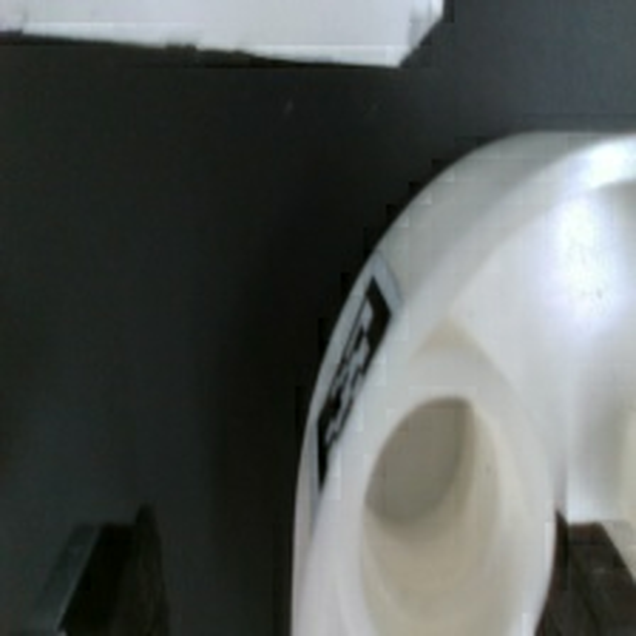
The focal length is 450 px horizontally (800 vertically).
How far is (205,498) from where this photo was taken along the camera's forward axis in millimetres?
100

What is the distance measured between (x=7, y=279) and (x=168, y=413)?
1.42 inches

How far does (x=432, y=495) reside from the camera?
0.320 ft

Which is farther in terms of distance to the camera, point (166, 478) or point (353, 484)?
point (166, 478)

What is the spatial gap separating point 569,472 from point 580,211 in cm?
3.3

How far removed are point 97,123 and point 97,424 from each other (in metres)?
0.036

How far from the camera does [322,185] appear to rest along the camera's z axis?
9.3 cm

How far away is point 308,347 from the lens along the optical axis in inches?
3.80

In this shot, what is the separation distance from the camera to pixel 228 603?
102 millimetres

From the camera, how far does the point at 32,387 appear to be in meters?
0.096

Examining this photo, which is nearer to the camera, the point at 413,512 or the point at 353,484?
the point at 353,484

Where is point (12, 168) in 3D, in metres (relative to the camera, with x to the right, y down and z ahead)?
(-0.063, -0.016, 0.091)

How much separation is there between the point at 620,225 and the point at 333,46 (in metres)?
0.064

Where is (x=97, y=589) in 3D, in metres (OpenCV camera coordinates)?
(-0.034, 0.024, 0.069)

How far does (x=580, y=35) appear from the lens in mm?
91

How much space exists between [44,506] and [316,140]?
0.244ft

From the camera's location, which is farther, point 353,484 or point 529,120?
point 529,120

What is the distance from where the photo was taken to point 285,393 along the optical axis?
0.098 metres

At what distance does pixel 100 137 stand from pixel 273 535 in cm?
6.0

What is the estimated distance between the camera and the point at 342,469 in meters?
0.070

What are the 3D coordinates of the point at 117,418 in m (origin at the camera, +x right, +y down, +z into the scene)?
(-0.044, 0.013, 0.097)
